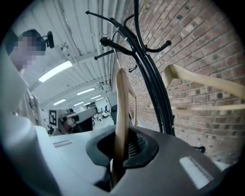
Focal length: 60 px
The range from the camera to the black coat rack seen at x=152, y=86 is 6.3 in.
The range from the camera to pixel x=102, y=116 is 135.0 in.
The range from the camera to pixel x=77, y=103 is 125.9 in.
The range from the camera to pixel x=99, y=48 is 39.7 in.
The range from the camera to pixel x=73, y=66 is 57.0 in.
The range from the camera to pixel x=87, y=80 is 111.7 in.
